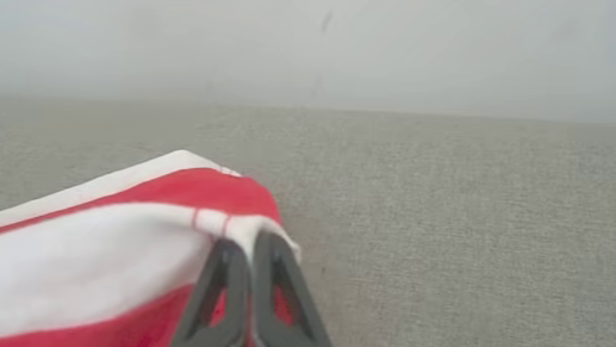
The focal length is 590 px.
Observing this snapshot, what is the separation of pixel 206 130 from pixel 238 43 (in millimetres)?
154

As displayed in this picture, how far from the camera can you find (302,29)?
48.1cm

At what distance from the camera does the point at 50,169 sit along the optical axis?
1.156 ft

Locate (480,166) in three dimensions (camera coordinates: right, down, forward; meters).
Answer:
(0.089, -0.003, 0.309)

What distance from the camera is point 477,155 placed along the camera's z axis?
319mm

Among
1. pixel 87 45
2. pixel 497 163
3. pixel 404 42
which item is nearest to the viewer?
pixel 497 163

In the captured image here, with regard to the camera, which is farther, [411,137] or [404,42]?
[404,42]

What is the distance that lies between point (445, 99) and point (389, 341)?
29.8cm

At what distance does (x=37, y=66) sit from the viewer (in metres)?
0.575

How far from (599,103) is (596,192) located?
0.642ft

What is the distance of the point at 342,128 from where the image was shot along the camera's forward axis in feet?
1.181

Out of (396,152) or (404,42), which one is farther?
(404,42)

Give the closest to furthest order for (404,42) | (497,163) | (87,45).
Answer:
(497,163) < (404,42) < (87,45)

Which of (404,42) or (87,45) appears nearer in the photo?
(404,42)

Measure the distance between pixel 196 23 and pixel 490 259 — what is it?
1.140 ft

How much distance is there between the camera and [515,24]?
1.428 ft

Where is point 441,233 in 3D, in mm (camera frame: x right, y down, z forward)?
(61, 27, 268)

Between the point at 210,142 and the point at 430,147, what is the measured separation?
0.432 feet

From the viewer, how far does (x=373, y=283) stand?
248 mm

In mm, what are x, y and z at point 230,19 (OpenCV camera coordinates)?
(-64, -127, 493)

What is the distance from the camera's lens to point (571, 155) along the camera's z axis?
1.020ft

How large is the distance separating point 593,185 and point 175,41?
0.365 metres

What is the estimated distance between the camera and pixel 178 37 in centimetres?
51.6
